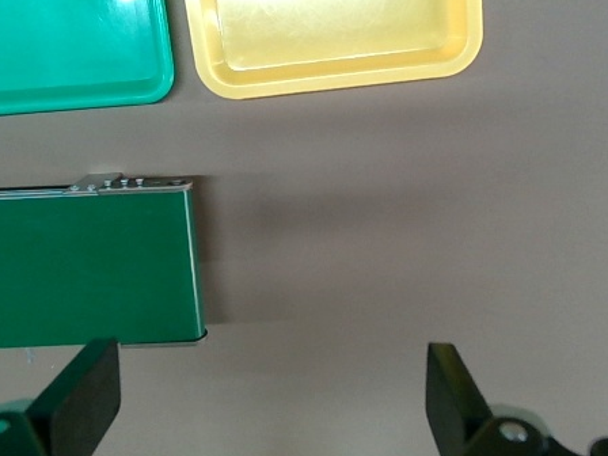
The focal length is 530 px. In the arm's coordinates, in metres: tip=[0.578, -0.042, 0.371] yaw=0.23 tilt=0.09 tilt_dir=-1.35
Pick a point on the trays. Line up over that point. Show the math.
Trays: at (323, 73)
Where the gripper would land: (298, 147)
Error right in the picture ≈ 0.025 m
Error up in the picture ≈ 0.073 m
Picture right, in the arm's axes = (cos(yaw), sin(yaw)) = (cos(0.23), sin(0.23)) = (0.974, 0.228)
Picture up, in the arm's axes = (-sin(yaw), cos(yaw)) = (-0.228, 0.974)
Move = error right × picture right + error up × picture up = 0.025 × (0.974, 0.228) + 0.073 × (-0.228, 0.974) = (0.008, 0.077) m
Goal = tip + move = (0.578, -0.042) + (0.008, 0.077) = (0.586, 0.035) m
Distance to move = √(0.008² + 0.077²) = 0.077 m
Already lined up (within 0.02 m)? 0.077 ≥ 0.02, so no
